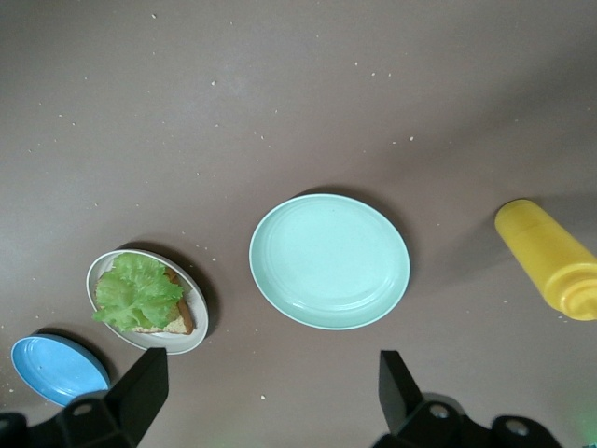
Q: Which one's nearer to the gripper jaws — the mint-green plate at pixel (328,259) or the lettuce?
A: Should be the mint-green plate.
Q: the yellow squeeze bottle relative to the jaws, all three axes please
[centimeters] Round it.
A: Approximately 22 cm to the right, 2 cm up and 12 cm forward.
